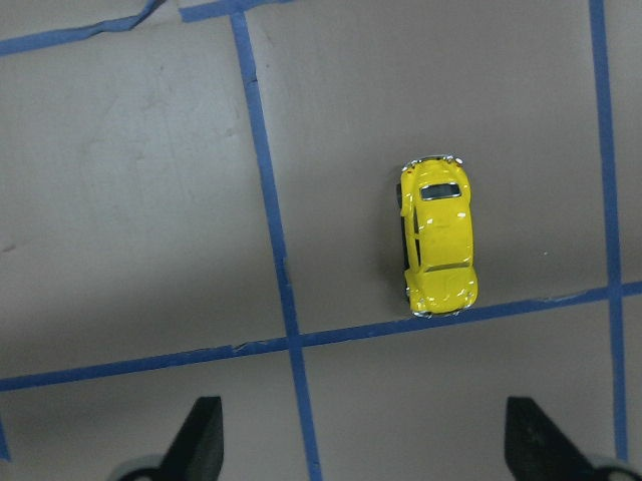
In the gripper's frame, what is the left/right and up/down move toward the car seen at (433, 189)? 5.8cm right; 7.5cm up
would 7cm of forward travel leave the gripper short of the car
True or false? True
